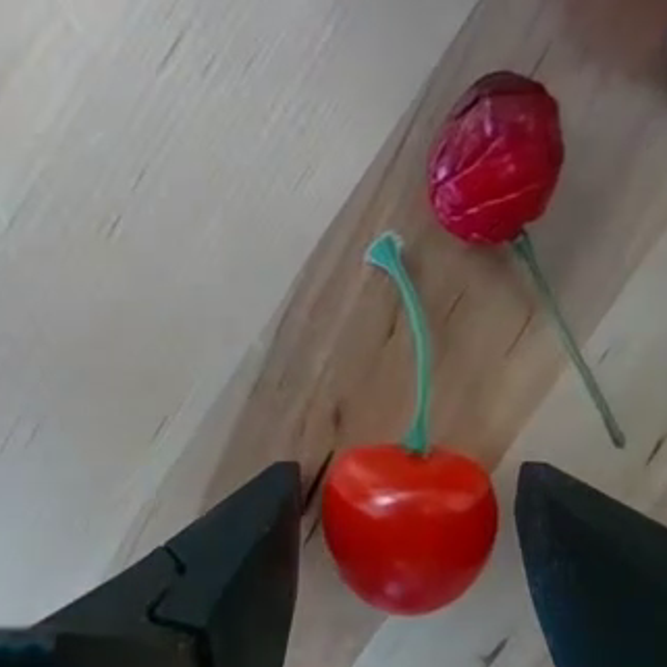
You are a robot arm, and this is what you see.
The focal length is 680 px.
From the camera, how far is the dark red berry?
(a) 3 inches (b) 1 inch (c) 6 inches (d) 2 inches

a

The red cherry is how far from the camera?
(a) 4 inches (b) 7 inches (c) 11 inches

a

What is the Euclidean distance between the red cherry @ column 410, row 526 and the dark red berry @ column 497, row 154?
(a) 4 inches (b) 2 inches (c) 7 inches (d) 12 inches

b

